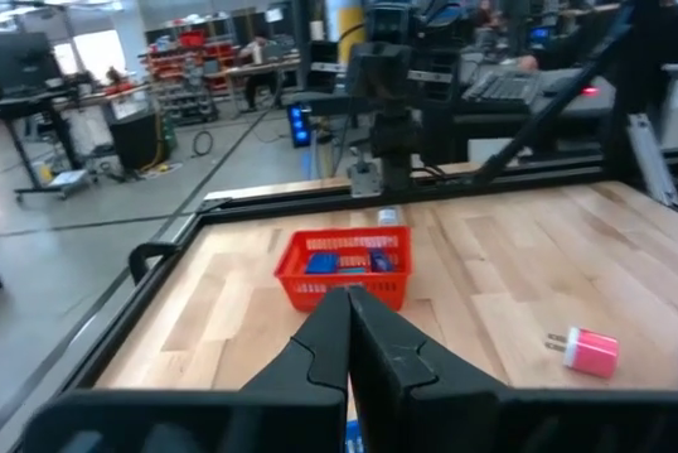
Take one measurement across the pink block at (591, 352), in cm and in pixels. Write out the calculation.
True size ≈ 3.5 cm
Edges: (585, 374), (597, 334)
Size in pixels = sqrt((597 - 585)^2 + (374 - 334)^2) = 42 px
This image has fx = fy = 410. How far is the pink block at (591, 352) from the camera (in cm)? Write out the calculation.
Distance from the camera = focal length * true size / size in pixels = 410 * 3.5 / 42 = 34.2 cm
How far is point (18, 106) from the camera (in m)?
3.29
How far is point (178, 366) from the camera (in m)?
0.43
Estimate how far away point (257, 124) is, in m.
5.12
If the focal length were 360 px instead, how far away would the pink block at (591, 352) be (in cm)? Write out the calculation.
Distance from the camera = focal length * true size / size in pixels = 360 * 3.5 / 42 = 30.0 cm
